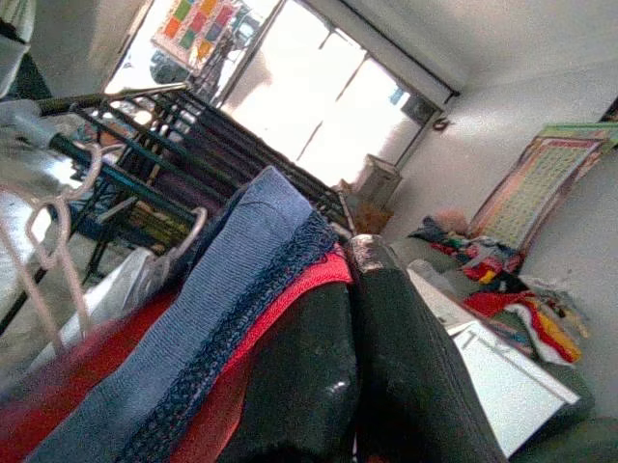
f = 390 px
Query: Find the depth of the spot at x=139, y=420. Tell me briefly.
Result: Looks like 7.6 centimeters.
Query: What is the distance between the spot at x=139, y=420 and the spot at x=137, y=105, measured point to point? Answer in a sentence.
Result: It comes to 78.7 centimeters.
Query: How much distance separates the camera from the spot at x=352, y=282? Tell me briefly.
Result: Close to 8.0 centimeters.
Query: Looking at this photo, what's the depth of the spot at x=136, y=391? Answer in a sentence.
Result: The camera is 7.8 centimeters from the spot at x=136, y=391.
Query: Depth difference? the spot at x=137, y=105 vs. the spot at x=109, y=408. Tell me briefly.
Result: 67.2 centimeters, approximately.
